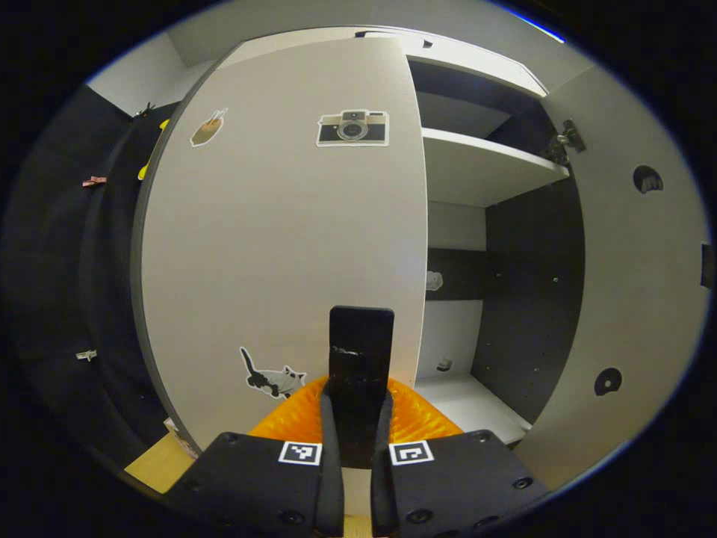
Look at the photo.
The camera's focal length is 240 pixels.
Question: Which sits further from the lens, the spot at pixel (189, 322) or the spot at pixel (475, 198)?
(A) the spot at pixel (475, 198) (B) the spot at pixel (189, 322)
Answer: A

Question: What's the 3D distance the spot at pixel (194, 209) to the spot at pixel (525, 347)?
(A) 30 centimeters (B) 49 centimeters (C) 18 centimeters (D) 79 centimeters
Answer: B

Question: From where the camera sits, does the spot at pixel (532, 143) lie nearer than the spot at pixel (459, 125)?
(A) Yes (B) No
Answer: A

